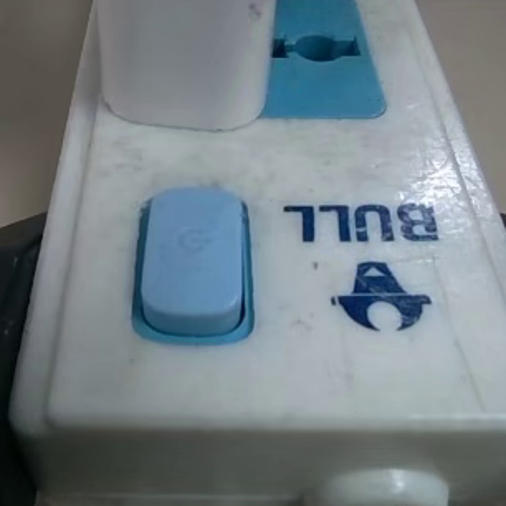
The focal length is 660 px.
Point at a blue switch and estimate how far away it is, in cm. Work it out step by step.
Location: (192, 298)
Edge pixels: (138, 265), (248, 265)
Apparent size = 248 − 138 = 110 px
Physical size ≈ 1.2 cm
Depth = focal length × physical size / apparent size = 660 × 1.2 / 110 = 7.2 cm
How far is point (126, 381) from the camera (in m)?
0.065
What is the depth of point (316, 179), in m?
0.082
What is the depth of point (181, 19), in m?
0.076
